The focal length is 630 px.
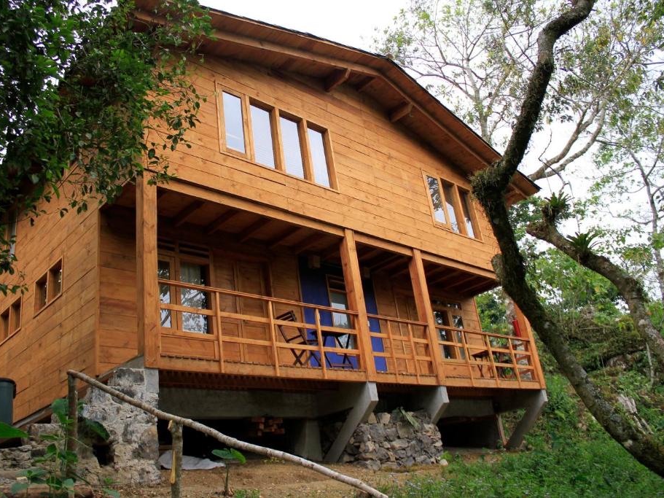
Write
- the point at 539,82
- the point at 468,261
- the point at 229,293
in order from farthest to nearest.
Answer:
the point at 468,261, the point at 229,293, the point at 539,82

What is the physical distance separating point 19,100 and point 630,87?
21219 millimetres

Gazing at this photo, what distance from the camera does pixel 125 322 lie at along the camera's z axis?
1002 cm

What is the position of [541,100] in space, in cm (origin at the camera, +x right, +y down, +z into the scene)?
(262, -185, 793)

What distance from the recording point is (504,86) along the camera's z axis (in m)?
28.0

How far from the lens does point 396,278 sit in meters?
15.8

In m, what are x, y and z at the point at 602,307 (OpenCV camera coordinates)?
(10.68, 2.30, 25.14)

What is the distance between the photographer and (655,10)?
381 inches

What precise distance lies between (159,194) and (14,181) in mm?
2396

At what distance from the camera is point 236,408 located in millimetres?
10531

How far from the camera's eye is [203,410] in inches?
398

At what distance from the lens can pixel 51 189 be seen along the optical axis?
12128 mm

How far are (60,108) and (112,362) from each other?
384 cm

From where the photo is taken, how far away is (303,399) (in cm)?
1166

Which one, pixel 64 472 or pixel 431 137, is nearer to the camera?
pixel 64 472

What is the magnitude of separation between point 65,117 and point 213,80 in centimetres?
410

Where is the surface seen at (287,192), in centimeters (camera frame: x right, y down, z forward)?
(-81, -102, 1149)

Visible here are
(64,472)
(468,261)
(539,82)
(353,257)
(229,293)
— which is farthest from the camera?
(468,261)

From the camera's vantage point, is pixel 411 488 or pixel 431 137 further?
pixel 431 137

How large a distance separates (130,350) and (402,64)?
78.1 feet

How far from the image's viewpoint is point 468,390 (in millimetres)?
14328

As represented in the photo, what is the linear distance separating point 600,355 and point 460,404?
8.06 meters

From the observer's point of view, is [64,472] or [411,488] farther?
[411,488]
